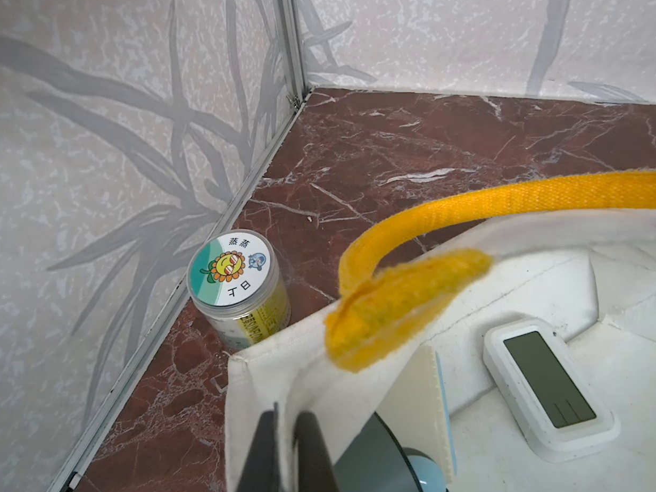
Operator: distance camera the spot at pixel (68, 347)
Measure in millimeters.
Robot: roughly 337 millimeters
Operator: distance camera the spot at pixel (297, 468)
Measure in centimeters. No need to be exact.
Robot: roughly 8 centimeters
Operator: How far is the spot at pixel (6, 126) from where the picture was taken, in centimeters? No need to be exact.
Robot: roughly 25 centimeters
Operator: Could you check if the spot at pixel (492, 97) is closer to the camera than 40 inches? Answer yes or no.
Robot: yes
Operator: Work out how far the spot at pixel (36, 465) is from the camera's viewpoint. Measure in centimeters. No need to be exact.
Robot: roughly 33 centimeters
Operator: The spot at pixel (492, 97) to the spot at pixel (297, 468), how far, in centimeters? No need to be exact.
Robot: roughly 61 centimeters
